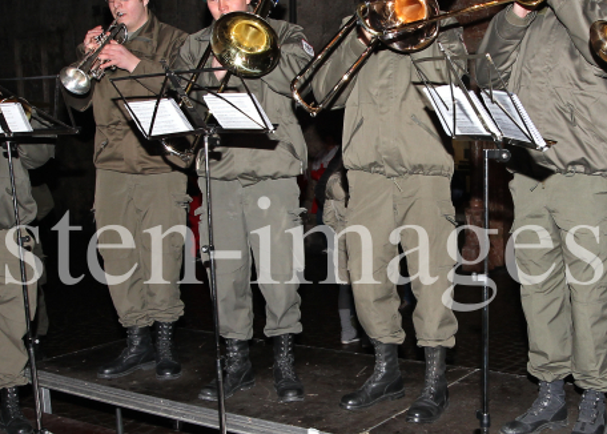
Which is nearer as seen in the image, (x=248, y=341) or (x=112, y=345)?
(x=248, y=341)

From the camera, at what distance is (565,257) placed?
383cm

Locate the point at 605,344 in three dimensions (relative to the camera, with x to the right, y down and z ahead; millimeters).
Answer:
(1457, 614, 3775)

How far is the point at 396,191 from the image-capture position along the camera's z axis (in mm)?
4398

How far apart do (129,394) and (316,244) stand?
5887mm

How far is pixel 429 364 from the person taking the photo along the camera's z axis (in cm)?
439

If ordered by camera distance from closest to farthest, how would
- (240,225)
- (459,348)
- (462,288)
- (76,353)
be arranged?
(240,225)
(76,353)
(459,348)
(462,288)

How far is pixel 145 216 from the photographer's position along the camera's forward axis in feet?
17.6

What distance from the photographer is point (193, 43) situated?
4.77 metres

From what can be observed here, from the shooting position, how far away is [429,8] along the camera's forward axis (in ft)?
13.6

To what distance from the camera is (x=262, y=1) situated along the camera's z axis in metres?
4.44

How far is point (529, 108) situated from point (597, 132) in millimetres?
344

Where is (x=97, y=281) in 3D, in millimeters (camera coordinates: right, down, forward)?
(-3065, 982, 12306)

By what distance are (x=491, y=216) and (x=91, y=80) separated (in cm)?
806

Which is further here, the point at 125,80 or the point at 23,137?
the point at 125,80

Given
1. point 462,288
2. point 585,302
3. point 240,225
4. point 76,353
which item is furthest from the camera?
point 462,288

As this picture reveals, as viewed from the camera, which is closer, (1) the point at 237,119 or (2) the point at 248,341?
(1) the point at 237,119

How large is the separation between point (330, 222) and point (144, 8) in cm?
243

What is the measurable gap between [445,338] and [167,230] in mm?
2039

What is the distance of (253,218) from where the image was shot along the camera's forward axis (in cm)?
487

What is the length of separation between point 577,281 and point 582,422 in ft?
2.23

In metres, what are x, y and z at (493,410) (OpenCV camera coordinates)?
(1.03, 1.05, 4.27)

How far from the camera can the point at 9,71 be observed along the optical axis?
62.3 feet
